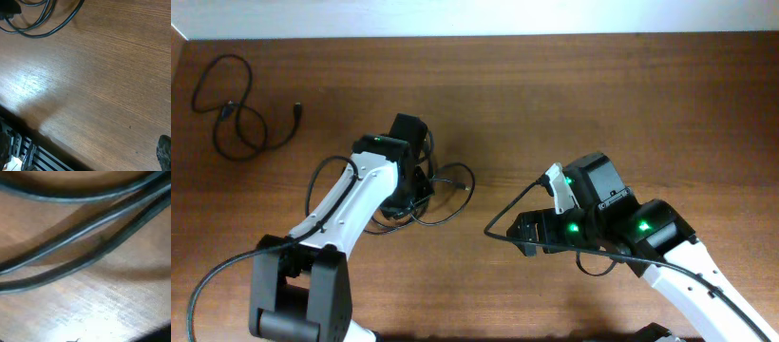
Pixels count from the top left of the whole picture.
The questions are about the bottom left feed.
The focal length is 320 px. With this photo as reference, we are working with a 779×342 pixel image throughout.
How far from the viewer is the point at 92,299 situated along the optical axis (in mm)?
166

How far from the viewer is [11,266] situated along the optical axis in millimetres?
150

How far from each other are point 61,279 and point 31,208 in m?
0.039

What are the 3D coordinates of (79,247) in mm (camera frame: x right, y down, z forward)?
(-3, -4, 151)

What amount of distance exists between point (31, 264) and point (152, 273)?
59 millimetres

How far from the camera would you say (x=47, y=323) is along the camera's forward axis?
0.558 feet

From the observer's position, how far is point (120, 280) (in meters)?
0.162

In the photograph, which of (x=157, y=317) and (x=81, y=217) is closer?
(x=81, y=217)

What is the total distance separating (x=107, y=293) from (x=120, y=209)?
4.5cm

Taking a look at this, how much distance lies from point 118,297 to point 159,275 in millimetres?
23

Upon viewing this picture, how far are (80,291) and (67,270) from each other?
0.015 metres

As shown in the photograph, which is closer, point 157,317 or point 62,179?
point 62,179

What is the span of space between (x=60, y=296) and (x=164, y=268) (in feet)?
0.173

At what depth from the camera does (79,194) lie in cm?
13.8

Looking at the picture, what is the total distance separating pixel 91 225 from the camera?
0.475 ft

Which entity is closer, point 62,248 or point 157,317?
point 62,248

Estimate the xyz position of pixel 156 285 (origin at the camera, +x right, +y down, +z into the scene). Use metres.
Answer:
(0.035, 0.014, 0.166)

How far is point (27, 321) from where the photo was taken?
168 mm

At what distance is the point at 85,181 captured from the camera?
0.137 meters

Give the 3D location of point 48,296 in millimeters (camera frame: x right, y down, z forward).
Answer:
(-19, 20, 162)

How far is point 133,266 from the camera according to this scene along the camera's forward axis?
159mm
